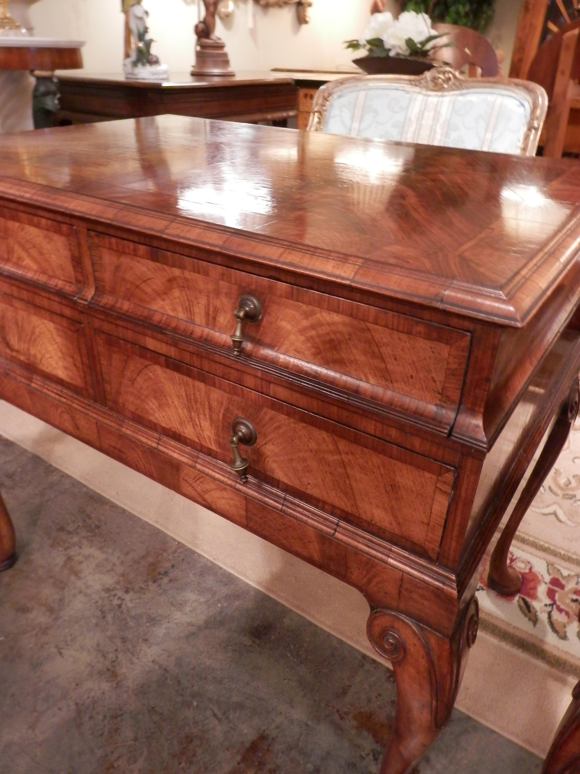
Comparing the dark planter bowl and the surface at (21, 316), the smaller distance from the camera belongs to the surface at (21, 316).
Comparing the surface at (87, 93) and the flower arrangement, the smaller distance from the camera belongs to the flower arrangement.
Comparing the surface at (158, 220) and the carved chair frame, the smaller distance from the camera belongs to the surface at (158, 220).
